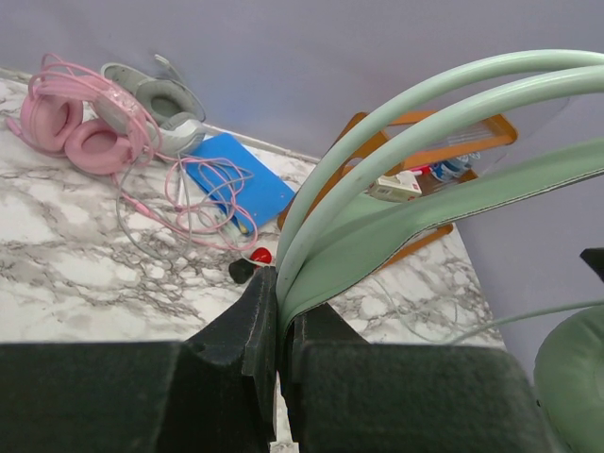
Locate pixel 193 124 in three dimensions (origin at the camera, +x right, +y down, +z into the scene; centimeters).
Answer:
(-20.4, -19.6, 67.6)

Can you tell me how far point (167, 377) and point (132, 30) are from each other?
2.491 ft

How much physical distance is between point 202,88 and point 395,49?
15.32 inches

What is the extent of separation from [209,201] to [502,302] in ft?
2.567

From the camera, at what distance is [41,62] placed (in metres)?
0.657

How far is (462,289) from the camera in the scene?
0.938 meters

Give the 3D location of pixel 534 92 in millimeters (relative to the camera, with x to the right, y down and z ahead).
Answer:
(52, -31, 82)

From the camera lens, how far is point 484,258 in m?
1.031

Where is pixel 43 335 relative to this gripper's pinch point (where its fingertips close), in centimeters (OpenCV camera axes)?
(-33.0, 11.6, 32.1)

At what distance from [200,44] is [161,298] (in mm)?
456

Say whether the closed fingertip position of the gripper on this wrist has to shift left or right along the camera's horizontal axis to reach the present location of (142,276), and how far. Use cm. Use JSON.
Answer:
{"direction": "left", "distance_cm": 24.7}

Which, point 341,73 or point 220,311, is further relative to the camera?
point 341,73

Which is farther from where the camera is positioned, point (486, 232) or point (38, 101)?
point (486, 232)

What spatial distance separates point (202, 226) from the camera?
672 mm

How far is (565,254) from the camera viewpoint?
84.8 centimetres

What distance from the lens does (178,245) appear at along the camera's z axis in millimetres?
629

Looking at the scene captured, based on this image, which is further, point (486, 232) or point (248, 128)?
point (486, 232)

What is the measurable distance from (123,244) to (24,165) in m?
0.199

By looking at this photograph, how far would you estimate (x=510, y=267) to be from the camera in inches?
37.81

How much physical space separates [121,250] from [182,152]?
0.695ft

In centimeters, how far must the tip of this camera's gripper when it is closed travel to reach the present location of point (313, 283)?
4.7

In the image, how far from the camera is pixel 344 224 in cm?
11.4

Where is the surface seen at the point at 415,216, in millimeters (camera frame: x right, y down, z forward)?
(30, -4, 101)

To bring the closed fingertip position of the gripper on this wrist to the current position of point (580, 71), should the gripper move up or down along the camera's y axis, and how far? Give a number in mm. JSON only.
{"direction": "up", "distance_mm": 55}

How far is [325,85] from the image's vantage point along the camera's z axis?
763 millimetres

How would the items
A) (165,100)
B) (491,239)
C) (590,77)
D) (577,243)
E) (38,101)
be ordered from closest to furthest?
(590,77) < (38,101) < (165,100) < (577,243) < (491,239)

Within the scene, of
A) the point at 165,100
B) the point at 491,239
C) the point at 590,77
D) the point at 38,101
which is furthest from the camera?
the point at 491,239
